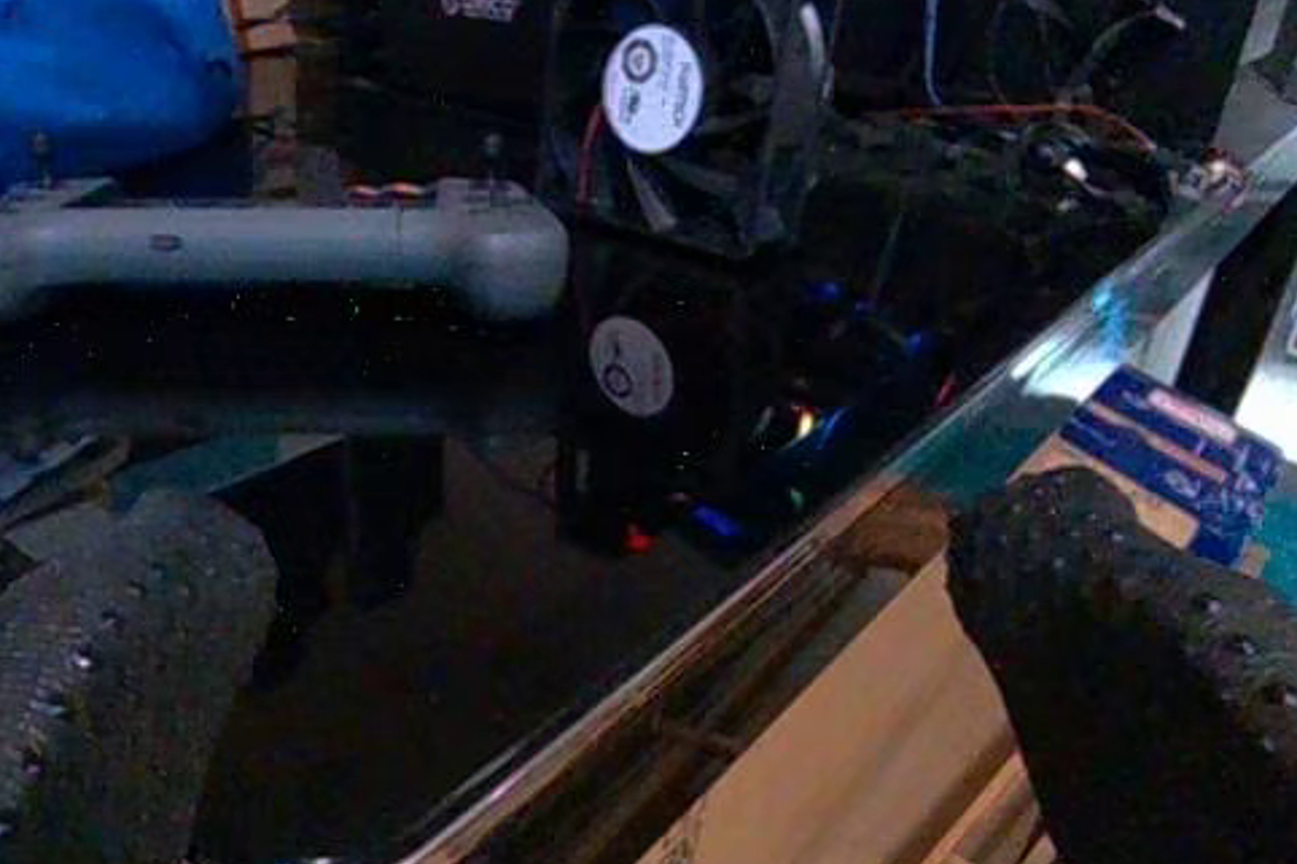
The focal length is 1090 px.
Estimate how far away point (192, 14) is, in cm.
50.6
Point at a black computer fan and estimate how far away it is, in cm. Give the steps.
Location: (690, 119)
Edges: (550, 88), (822, 102)
Size in the image = sqrt((822 - 550)^2 + (102 - 88)^2) = 272 px
Real size ≈ 11.2 cm
Depth = focal length * real size / size in the image = 1090 * 11.2 / 272 = 44.9 cm
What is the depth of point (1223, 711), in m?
0.067
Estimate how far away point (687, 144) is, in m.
0.425
